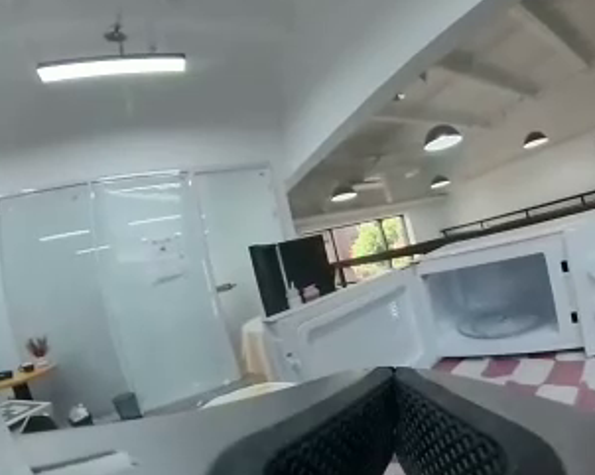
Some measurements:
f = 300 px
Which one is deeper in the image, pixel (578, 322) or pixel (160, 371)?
pixel (160, 371)

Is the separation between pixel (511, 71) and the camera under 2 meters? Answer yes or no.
no

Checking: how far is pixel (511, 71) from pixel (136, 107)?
around 5.35 meters

